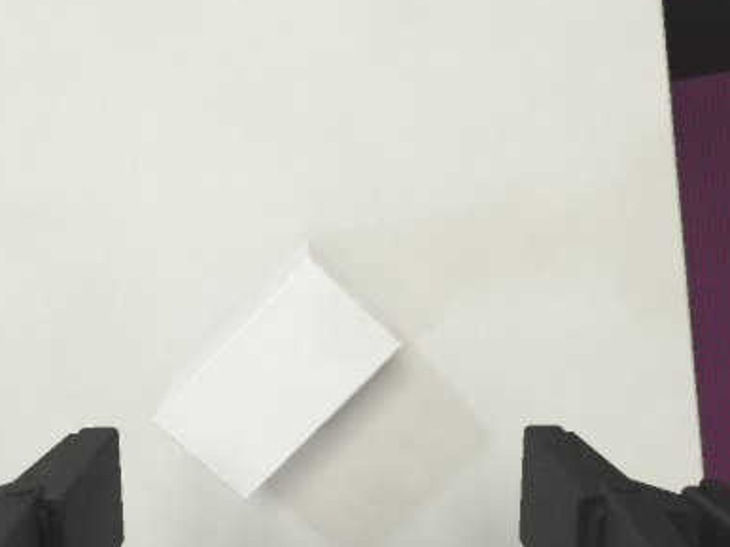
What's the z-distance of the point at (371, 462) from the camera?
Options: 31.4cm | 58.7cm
31.4cm
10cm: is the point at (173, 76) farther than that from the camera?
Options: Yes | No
Yes
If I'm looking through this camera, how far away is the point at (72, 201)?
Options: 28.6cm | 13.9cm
28.6cm
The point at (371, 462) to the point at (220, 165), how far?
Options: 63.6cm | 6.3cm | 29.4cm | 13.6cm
13.6cm
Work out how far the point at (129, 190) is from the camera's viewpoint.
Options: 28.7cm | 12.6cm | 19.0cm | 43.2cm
28.7cm
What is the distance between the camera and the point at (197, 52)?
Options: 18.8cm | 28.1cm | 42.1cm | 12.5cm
28.1cm
